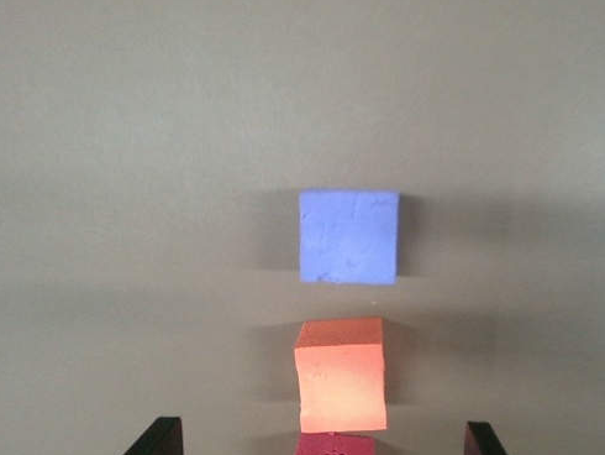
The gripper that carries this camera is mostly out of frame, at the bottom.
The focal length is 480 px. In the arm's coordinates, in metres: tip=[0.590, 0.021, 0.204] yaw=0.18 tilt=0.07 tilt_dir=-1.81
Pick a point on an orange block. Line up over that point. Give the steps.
Orange block: at (338, 351)
Going straight down, the gripper lands at: (348, 307)
Offset right in the image ≈ -0.004 m
Offset up in the image ≈ -0.018 m
Image right, in the arm's axes = (cos(yaw), sin(yaw)) = (cos(0.18), sin(0.18)) = (0.984, 0.179)
Image up, in the arm's axes = (-sin(yaw), cos(yaw)) = (-0.179, 0.984)
Move = offset right × image right + offset up × image up = -0.004 × (0.984, 0.179) + (-0.018) × (-0.179, 0.984) = (-0.001, -0.018) m
New position = tip + move = (0.590, 0.021) + (-0.001, -0.018) = (0.589, 0.003) m
Distance to move = √((-0.001)² + (-0.018)²) = 0.018 m
Lined up to begin with (within 0.02 m)? 0.018 < 0.02, so yes
